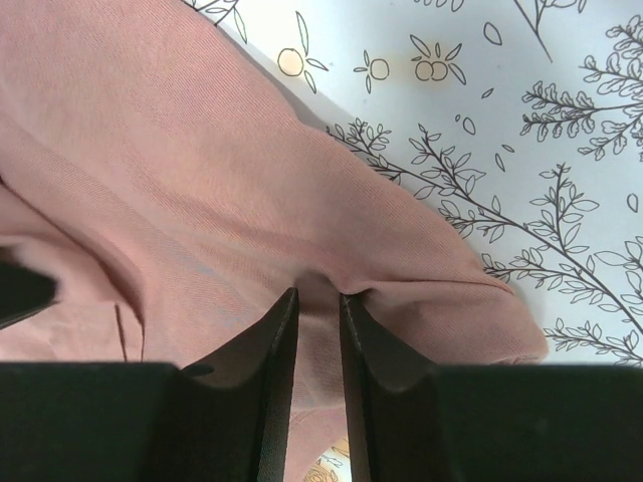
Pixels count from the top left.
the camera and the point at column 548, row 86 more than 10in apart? No.
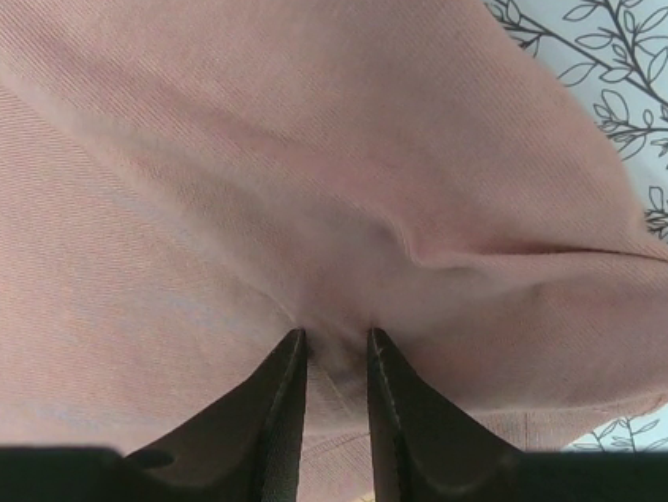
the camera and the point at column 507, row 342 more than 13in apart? No.
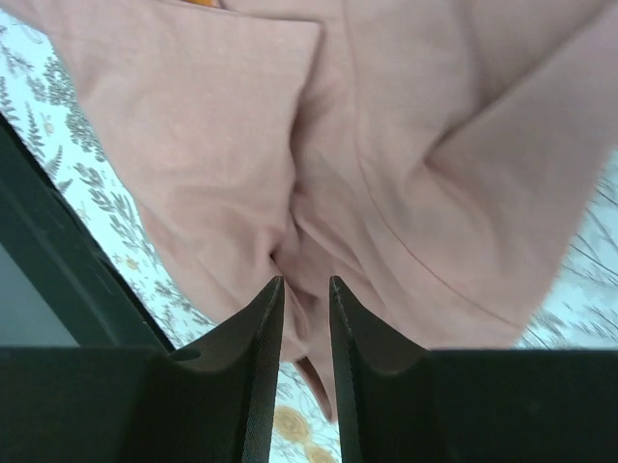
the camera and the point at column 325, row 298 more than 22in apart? No.
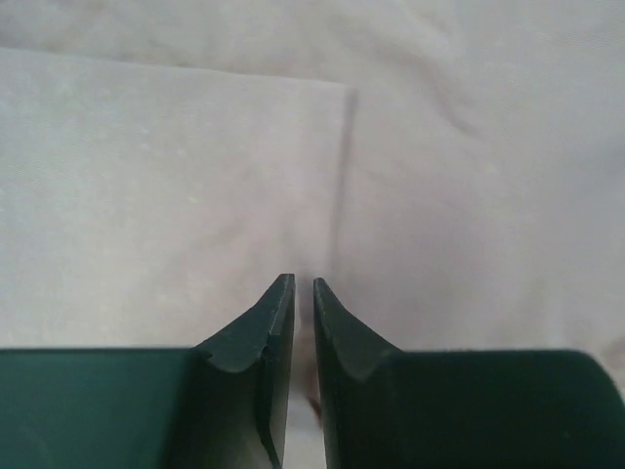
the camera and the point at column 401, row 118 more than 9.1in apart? No.
